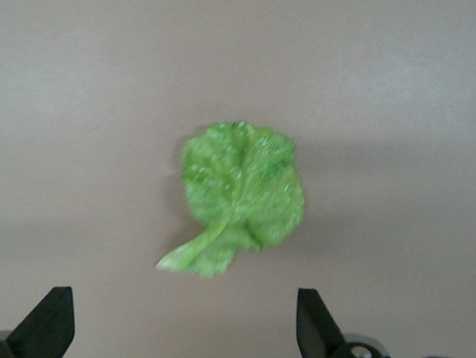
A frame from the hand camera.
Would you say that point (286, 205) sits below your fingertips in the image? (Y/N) N.
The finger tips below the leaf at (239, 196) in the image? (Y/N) Y.
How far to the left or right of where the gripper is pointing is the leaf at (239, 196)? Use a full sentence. The sideways correction needed to align the end effector with the leaf at (239, 196) is 0.038 m to the right.
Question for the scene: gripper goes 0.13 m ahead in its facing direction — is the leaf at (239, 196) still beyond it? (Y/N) Y
